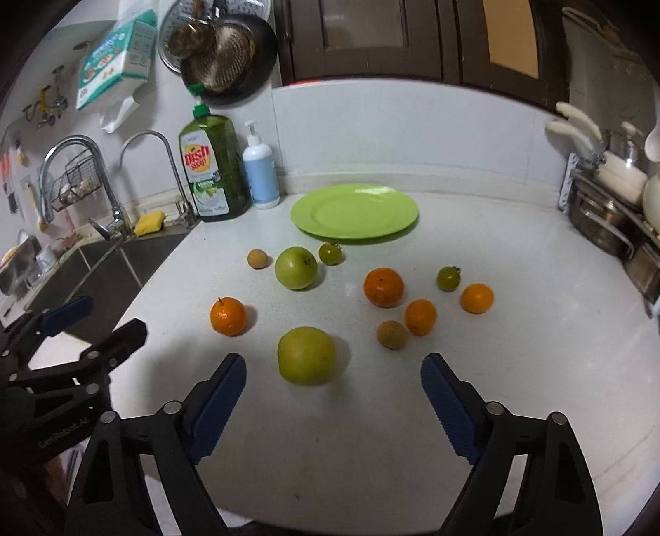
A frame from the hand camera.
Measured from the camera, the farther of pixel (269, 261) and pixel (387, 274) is pixel (269, 261).
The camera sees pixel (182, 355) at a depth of 238 mm.
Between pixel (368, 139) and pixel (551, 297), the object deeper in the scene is pixel (368, 139).
